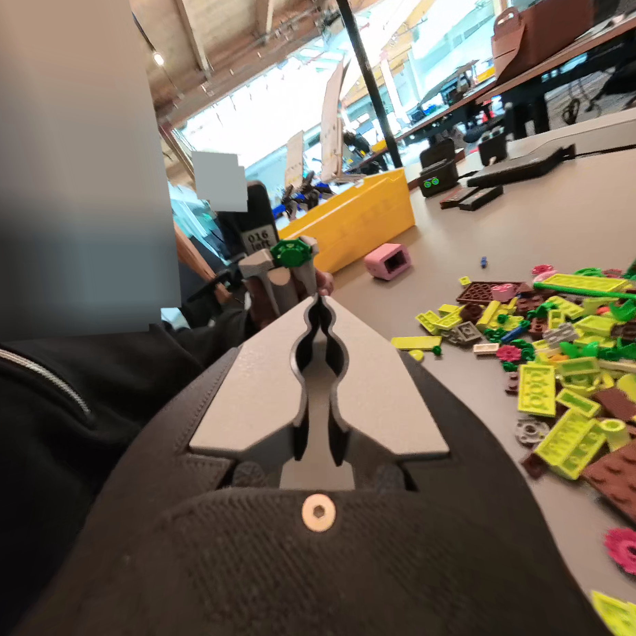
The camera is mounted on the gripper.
Q: Tell me how far into the scene the spot at pixel (366, 447) sits, measured from the camera. Give it in centimetres. Digits only.
A: 6.7
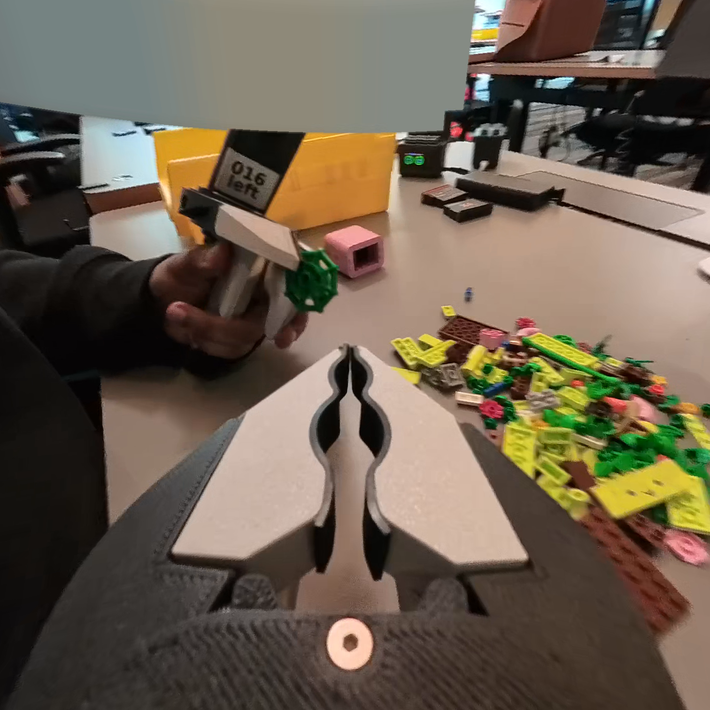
Q: Tell me how far into the scene the spot at pixel (222, 209) sits, measured from the camera. Give it in centimetres. Digits only.
A: 19.5
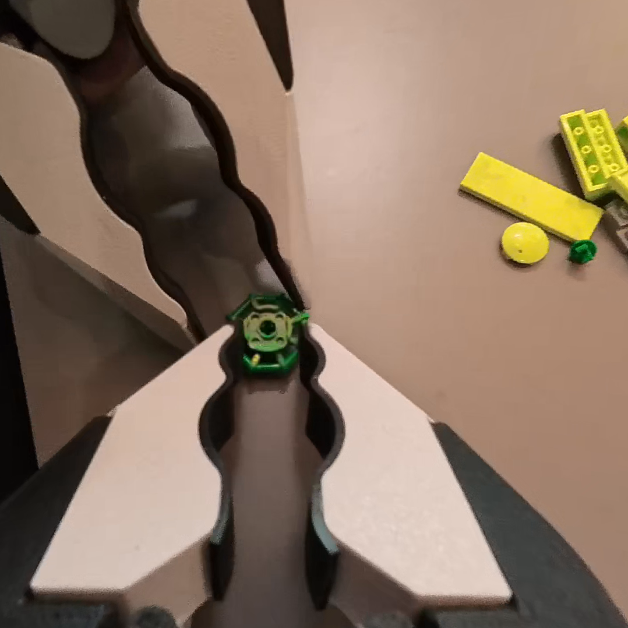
Q: Tell me how far into the scene the spot at pixel (105, 443) sits, measured from the camera. Give it in centimetres. Digits only.
A: 8.2
